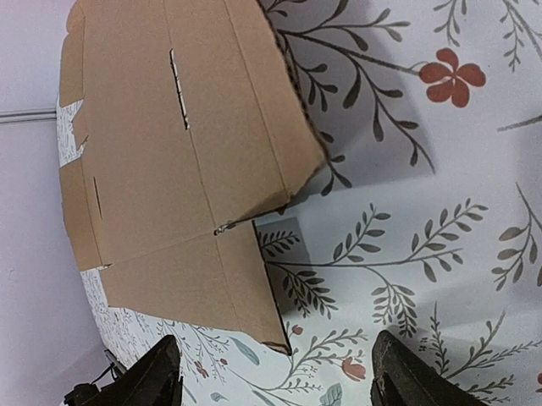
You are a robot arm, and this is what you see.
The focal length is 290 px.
[request] Cutting the print down the middle and keeping only the left piece, would you still have most of the slit at (172, 52)?
[reply] Yes
[request] Is the strip of image to the left of the slit at (172, 52) narrower than the strip to its right?
[reply] Yes
